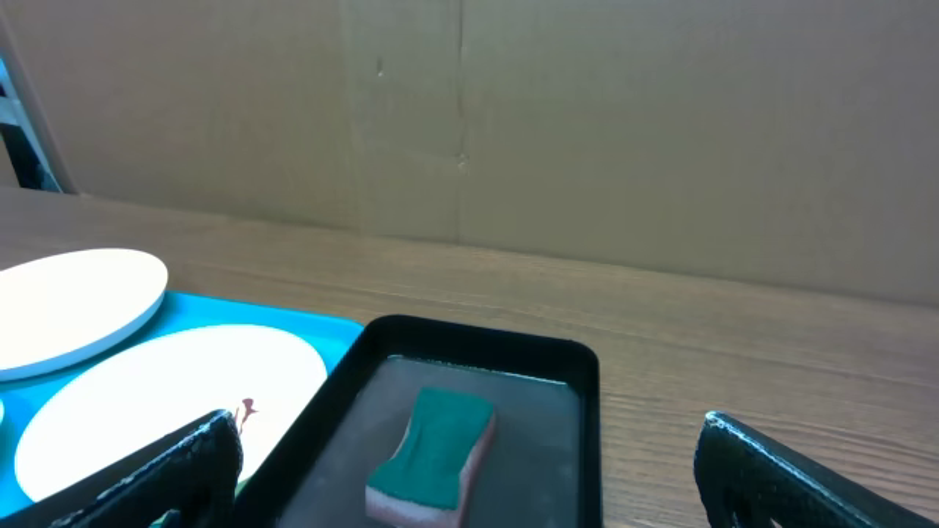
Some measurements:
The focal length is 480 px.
Please identify whether the sponge or the black tray located at column 418, row 345 is farther from the gripper's fingertips.
Answer:
the black tray
Imagine someone sliding the plate located at column 245, row 368 over to the sponge. Right or left, in the image?
Answer:
right
Direction in the image for moving the sponge to the plate located at column 245, row 368? Answer up or down.
Answer:
up
